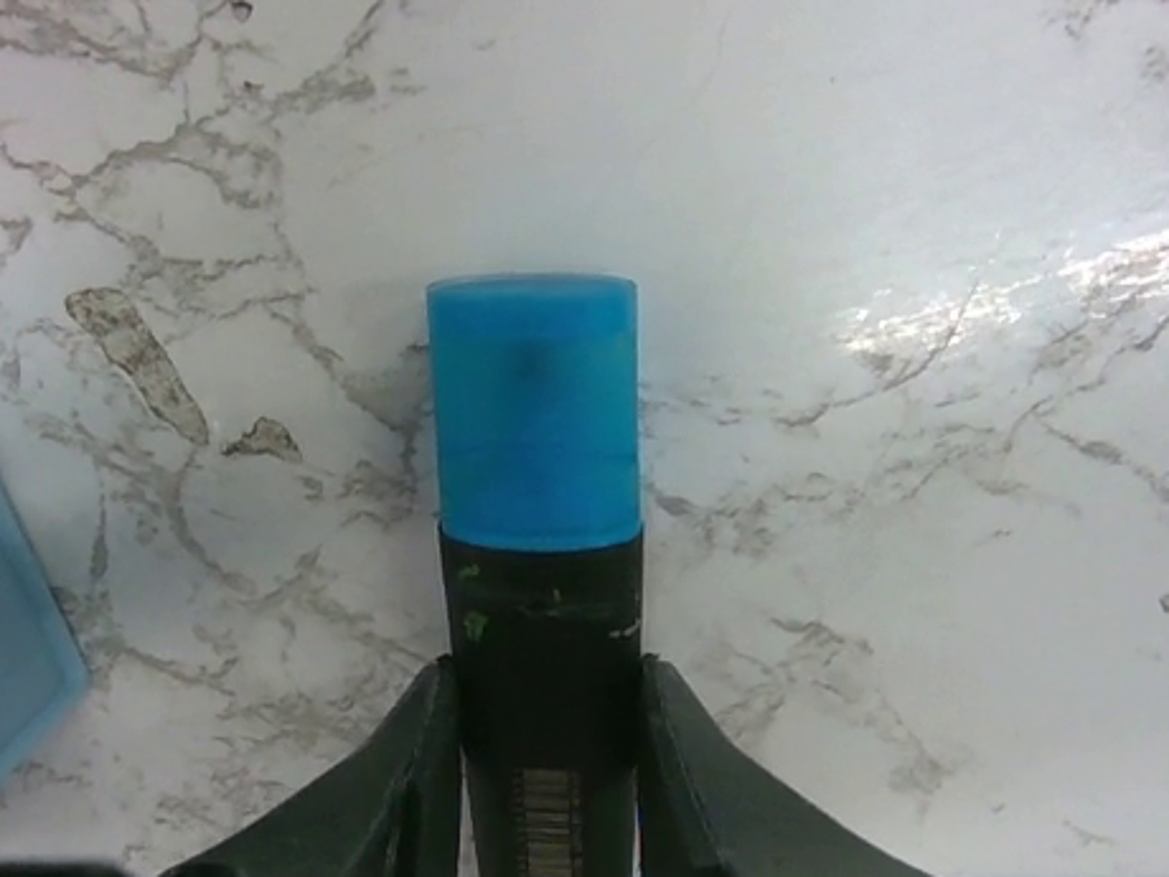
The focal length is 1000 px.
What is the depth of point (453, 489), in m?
0.125
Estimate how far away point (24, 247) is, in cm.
13.8
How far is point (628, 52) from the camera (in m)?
0.119
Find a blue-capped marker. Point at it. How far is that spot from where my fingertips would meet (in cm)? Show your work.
Where the fingertips would meet: pixel (554, 672), depth ~ 14.9 cm
Blue-capped marker: pixel (532, 352), depth ~ 11.4 cm
Forward = object depth - fingertip depth = 11.4 - 14.9 = -3.5 cm
Right of the fingertips ~ -0.2 cm
Down from the fingertips ~ -4.1 cm
Distance = sqrt(forward**2 + right**2 + down**2) = sqrt((-3.5)**2 + (-0.2)**2 + (-4.1)**2) = 5.4 cm
